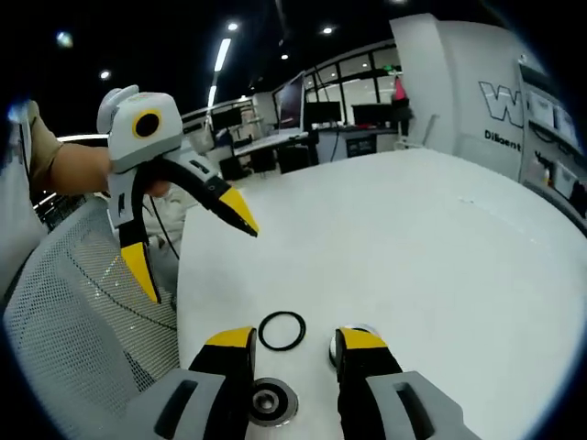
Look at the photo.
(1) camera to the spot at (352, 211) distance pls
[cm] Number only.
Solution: 33.6
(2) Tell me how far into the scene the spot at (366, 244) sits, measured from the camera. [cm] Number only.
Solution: 25.6
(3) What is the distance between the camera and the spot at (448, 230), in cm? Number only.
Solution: 24.5
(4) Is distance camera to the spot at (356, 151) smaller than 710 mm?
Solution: nope
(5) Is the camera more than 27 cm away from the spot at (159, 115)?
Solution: nope
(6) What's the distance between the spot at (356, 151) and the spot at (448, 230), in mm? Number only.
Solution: 1776
